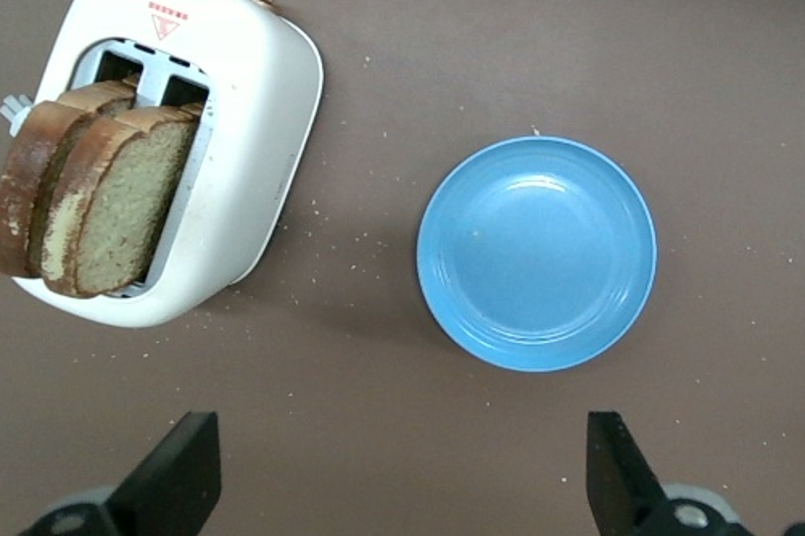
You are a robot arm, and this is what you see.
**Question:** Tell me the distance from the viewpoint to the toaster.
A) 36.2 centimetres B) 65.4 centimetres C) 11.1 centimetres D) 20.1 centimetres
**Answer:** A

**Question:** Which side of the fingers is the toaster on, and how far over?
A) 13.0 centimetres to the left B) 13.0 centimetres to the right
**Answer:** A

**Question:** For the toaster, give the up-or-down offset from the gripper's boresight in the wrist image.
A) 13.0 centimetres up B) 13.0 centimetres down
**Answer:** A

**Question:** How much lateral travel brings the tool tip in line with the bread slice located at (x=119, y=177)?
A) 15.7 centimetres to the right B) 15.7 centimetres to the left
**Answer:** B

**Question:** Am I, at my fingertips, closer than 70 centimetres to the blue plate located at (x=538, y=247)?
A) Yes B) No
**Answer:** A

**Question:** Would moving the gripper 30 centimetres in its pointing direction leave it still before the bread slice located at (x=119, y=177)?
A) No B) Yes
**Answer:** A

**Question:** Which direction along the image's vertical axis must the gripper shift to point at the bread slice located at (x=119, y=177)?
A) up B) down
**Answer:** A

